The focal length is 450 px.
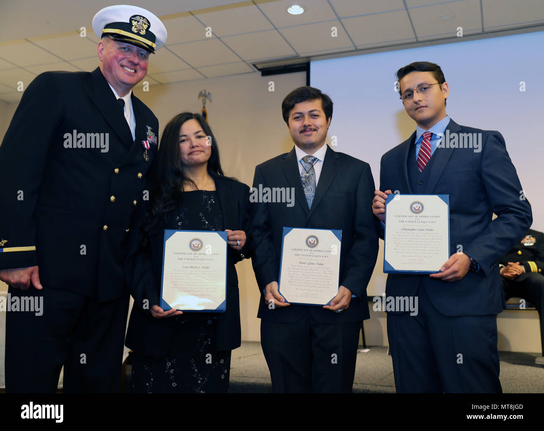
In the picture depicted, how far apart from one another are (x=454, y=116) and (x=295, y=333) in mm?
3965

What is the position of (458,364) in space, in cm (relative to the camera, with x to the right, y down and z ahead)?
(74, 59, 180)

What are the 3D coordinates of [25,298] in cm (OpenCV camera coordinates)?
(-91, 31, 168)

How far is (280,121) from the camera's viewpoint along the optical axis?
19.8 ft

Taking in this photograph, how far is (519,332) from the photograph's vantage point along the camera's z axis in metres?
4.79

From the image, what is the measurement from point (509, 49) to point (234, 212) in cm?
432

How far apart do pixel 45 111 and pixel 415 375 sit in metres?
1.83

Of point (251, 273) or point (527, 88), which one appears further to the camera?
point (251, 273)

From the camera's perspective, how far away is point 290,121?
2.28m

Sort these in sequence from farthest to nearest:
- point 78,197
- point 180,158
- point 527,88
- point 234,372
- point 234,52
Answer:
point 234,52
point 527,88
point 234,372
point 180,158
point 78,197

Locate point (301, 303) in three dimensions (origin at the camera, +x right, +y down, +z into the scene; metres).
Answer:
(0.13, 0.39, 1.99)

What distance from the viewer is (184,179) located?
2.16 meters

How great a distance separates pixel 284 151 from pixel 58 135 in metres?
4.36

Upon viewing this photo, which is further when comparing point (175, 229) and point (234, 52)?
point (234, 52)

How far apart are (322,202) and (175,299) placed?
2.61ft

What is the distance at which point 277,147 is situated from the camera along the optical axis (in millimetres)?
6086

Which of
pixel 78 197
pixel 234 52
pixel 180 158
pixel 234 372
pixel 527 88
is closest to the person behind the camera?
pixel 78 197

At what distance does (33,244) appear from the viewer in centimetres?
166

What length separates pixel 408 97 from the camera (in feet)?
6.84

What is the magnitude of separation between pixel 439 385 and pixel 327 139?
411cm

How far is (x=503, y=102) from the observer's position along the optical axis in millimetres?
4930

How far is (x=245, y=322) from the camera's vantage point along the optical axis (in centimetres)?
596

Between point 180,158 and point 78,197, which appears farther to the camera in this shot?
point 180,158
